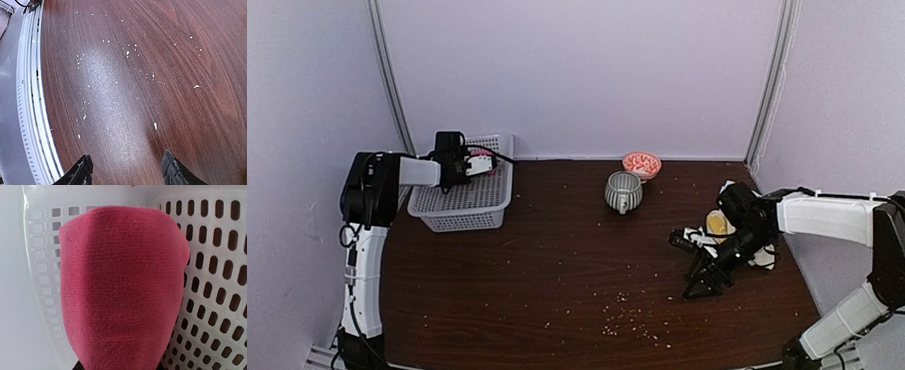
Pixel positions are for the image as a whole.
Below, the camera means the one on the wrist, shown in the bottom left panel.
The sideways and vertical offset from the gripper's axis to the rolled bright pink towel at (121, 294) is zero inches right and two inches up.
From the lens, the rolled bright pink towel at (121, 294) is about two inches away.
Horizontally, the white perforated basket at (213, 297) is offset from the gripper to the right.
